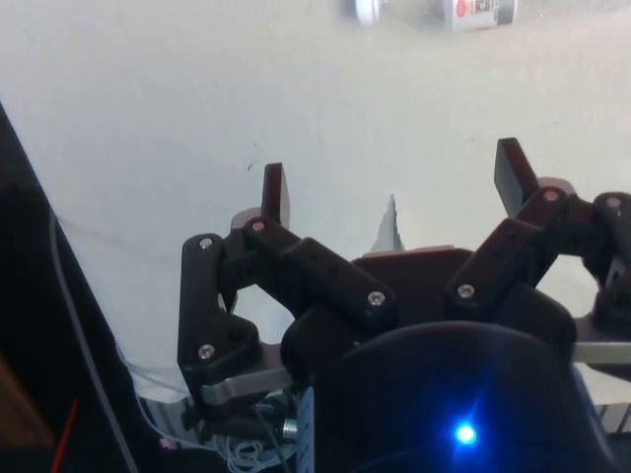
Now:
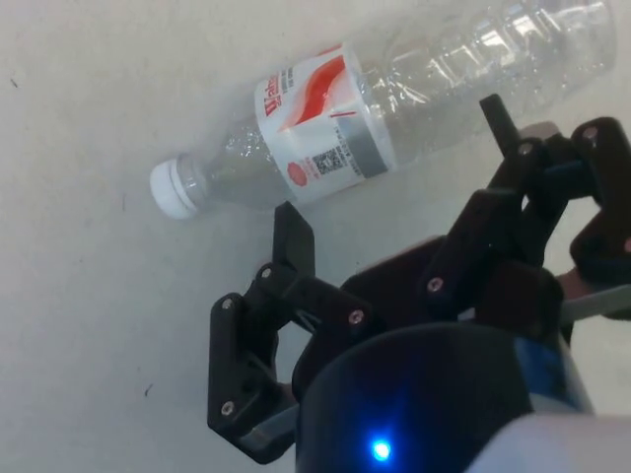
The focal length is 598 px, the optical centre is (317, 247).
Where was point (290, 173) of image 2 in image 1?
[457, 6]
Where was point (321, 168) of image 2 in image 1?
[477, 8]
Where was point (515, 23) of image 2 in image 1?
out of view
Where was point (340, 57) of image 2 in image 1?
out of view
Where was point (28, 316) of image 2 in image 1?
[197, 79]
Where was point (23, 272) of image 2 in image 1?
[213, 42]
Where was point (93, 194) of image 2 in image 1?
out of view
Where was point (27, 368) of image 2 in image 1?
[174, 122]
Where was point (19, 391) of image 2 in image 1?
[157, 141]
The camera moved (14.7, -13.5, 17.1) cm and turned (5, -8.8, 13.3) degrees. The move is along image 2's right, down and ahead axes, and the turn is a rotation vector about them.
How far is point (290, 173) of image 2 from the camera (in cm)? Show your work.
In image 1: (457, 6)
Lens distortion: small
Corrected for the turn = (457, 6) rotated by (-5, 8.8, -13.3) degrees = (496, 20)
Parallax in x = 496 − 290 = 206 px
Pixels from centre = 496 − 317 = 179 px
Depth = (focal length × move right − pixels from centre × move ahead) / parallax = (598 × 14.7 − 179 × 17.1) / 206 = (8790.6 − 3060.9) / 206 = 5729.7 / 206 = 27.8 cm
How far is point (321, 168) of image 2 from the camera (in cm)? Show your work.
In image 1: (477, 8)
Lens distortion: small
Corrected for the turn = (477, 8) rotated by (-5, 8.8, -13.3) degrees = (517, 16)
Parallax in x = 517 − 321 = 196 px
Pixels from centre = 517 − 317 = 200 px
Depth = (focal length × move right − pixels from centre × move ahead) / parallax = (598 × 14.7 − 200 × 17.1) / 196 = (8790.6 − 3420) / 196 = 5370.6 / 196 = 27.4 cm
